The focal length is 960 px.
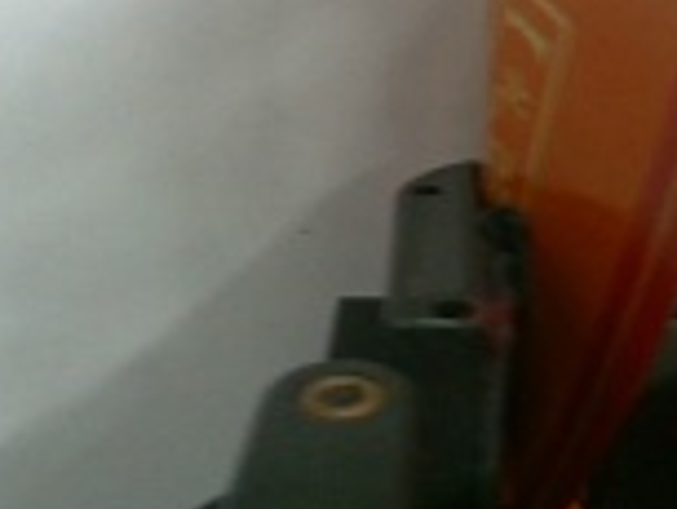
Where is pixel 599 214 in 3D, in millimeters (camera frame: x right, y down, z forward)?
(21, -3, 76)

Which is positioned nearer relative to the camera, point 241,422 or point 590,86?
point 590,86

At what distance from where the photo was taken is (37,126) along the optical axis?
4.33 inches

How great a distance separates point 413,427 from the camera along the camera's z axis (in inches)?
2.67

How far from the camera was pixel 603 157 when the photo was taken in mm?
74

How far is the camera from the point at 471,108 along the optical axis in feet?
0.410

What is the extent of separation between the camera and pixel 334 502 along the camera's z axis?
60 mm

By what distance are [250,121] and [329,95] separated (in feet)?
0.036

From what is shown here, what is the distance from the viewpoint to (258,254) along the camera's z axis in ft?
0.362

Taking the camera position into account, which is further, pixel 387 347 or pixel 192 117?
pixel 192 117

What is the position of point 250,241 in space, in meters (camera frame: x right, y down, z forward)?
(-0.010, -0.002, 0.111)

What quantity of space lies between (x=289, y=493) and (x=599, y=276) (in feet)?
0.101

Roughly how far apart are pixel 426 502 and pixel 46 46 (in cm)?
7.3

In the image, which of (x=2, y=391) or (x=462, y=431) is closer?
(x=462, y=431)

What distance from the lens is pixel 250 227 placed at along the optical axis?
0.111m

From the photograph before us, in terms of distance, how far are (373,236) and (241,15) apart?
0.033 meters

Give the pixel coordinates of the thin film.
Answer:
(617, 130)

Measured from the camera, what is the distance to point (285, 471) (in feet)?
0.209
